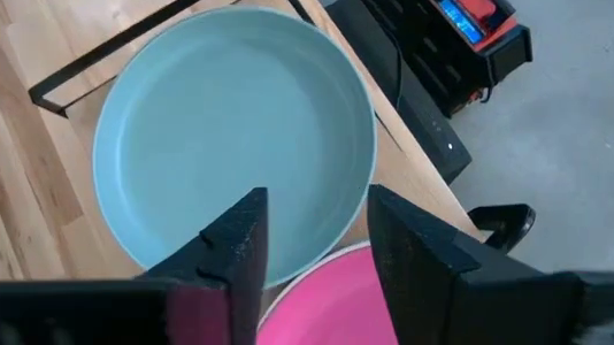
**tool tip to the teal plate at <237, 114>, distance please
In centimeters, please.**
About 16.3 cm

**tool tip to the pink plate at <329, 309>, distance please
In centimeters, please.**
About 14.6 cm

